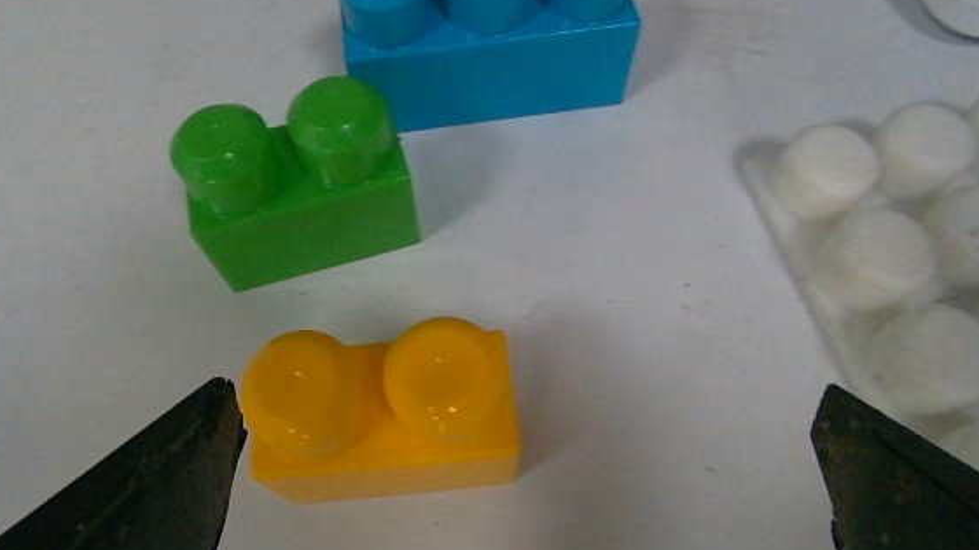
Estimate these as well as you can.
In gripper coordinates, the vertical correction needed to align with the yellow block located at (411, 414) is 3 centimetres down.
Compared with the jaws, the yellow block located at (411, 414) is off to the left.
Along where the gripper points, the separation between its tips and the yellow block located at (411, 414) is 3 centimetres.
